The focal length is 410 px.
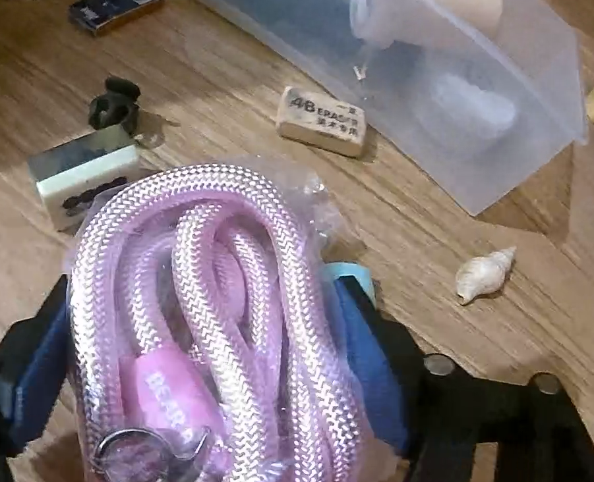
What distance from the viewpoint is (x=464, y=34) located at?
13.0cm

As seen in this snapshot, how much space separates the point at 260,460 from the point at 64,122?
0.460 feet

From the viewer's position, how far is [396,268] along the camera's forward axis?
6.39 inches

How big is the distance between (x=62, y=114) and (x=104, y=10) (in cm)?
6.9

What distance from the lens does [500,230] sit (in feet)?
0.64

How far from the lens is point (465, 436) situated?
65 millimetres

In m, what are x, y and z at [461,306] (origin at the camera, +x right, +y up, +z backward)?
(0.073, -0.030, -0.166)

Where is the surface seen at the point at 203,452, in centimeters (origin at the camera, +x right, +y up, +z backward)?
(-2.0, -5.2, -8.8)

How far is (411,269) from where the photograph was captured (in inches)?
6.49

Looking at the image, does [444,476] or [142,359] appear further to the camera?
[142,359]

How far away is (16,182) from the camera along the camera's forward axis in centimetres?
12.0

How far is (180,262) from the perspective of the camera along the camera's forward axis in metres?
0.11

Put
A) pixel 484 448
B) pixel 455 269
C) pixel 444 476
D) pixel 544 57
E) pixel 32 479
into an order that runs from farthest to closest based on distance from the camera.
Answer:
pixel 544 57
pixel 455 269
pixel 484 448
pixel 32 479
pixel 444 476

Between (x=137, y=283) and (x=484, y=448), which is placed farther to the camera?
(x=484, y=448)

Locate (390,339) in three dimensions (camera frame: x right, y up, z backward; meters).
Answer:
(0.023, -0.023, -0.093)

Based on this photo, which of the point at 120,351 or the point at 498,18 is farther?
the point at 498,18

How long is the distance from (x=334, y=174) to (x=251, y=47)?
3.23 inches

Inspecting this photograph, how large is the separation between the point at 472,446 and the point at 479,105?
0.430 feet

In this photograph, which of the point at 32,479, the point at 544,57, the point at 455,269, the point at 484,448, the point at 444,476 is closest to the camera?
the point at 444,476

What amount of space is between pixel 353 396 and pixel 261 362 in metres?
0.03

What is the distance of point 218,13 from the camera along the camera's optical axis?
19.4cm

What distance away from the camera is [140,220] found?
0.11 m
